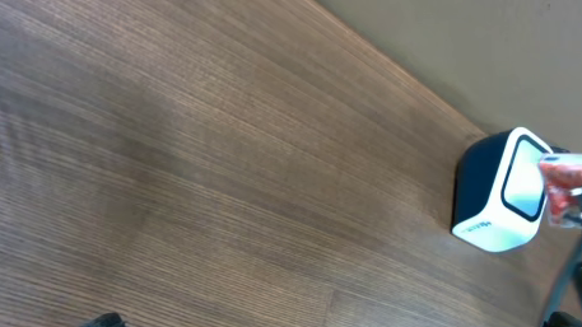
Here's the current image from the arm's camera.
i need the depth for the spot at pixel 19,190 The depth is 0.270 meters.
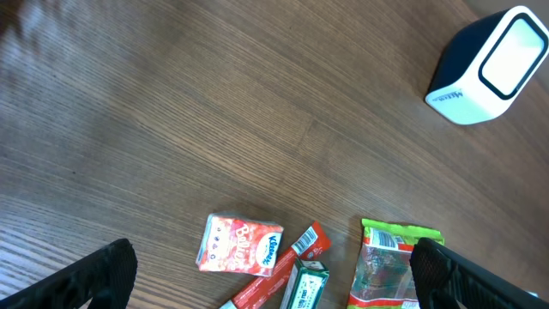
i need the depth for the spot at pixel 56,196 The depth is 0.236 meters.
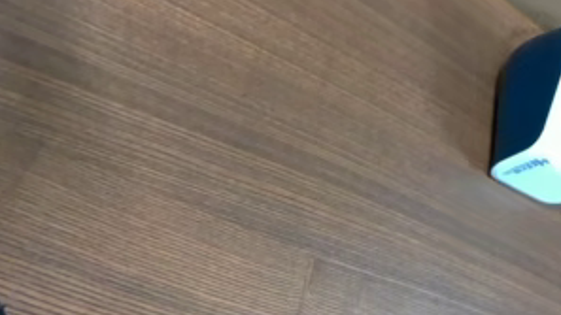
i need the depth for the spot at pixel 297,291 The depth is 0.355 meters.
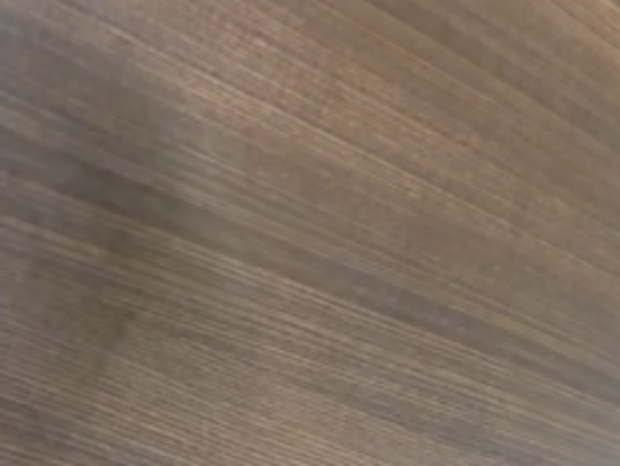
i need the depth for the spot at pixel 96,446 The depth is 0.295 meters.
